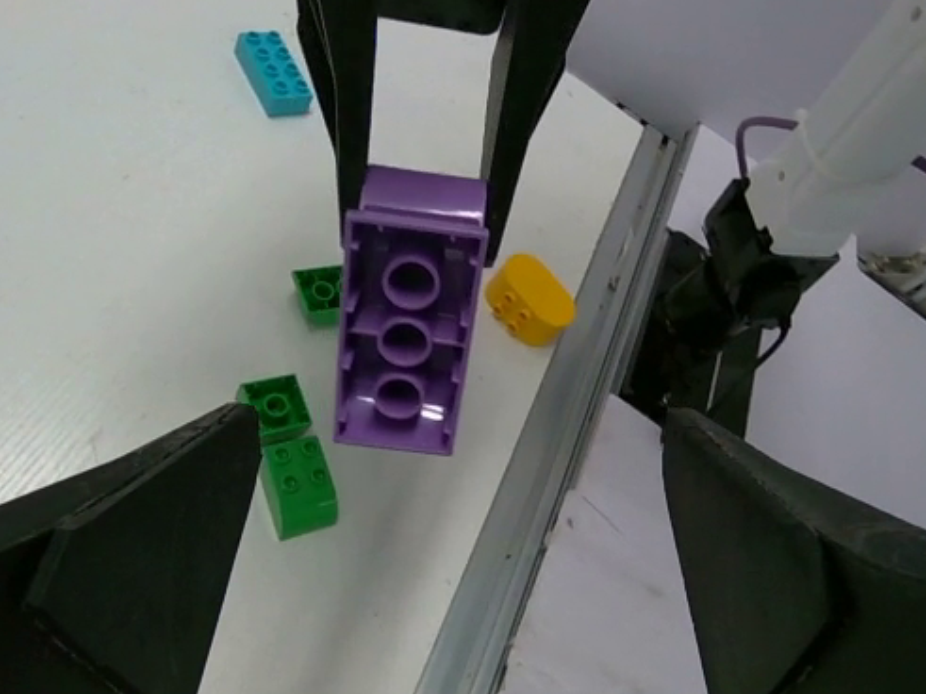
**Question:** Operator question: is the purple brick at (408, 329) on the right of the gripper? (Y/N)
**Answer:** N.

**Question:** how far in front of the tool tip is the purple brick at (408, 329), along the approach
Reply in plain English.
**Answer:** I'd say 3.7 cm.

